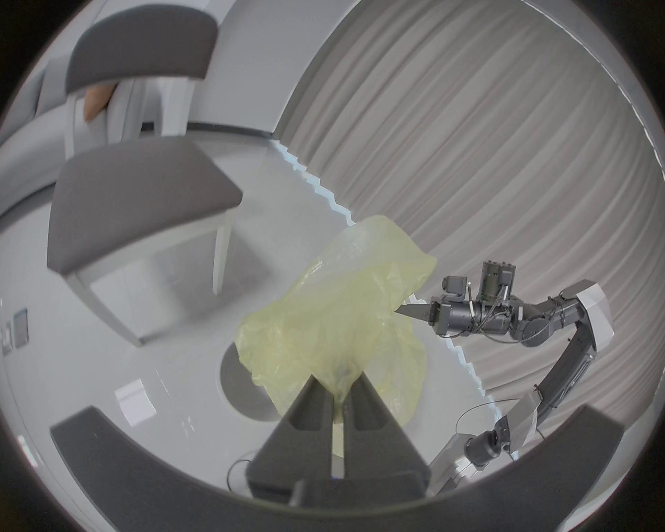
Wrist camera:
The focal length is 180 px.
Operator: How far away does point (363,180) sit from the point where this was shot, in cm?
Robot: Roughly 134.7cm.
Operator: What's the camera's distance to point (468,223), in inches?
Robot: Somewhere near 38.8in.
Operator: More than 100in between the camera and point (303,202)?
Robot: no
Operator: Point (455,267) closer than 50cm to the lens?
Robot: no
